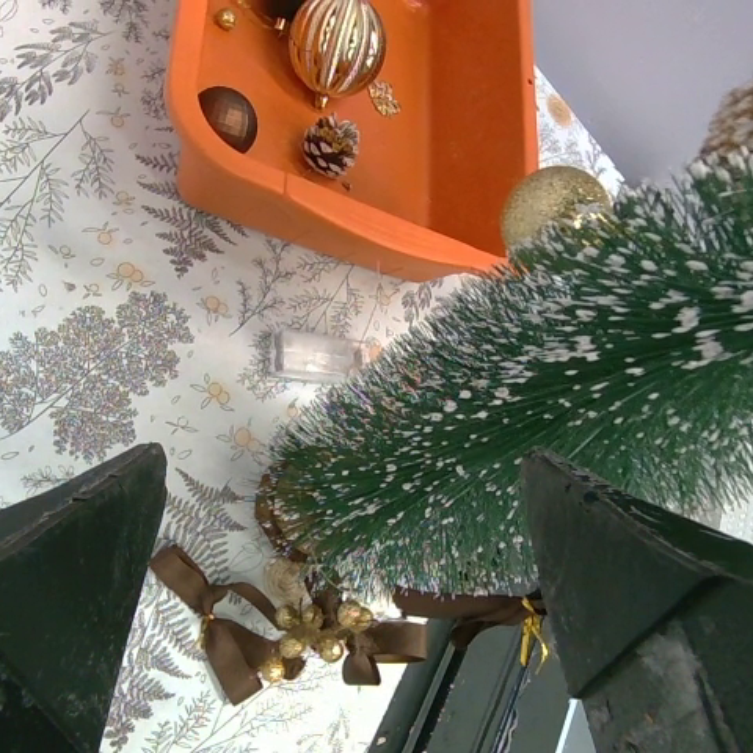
hand lateral shift for the pine cone at 330,140 (cm): left 1.3
the tree at 664,349 offset from the jaw tips along pointing direction (cm): 1.1
finger-to-gold ball at 552,195 gap (cm): 12.5
TCP to the pine cone at 330,140 along tool axis (cm): 35.0
left or right from the jaws to the tree at 664,349: right
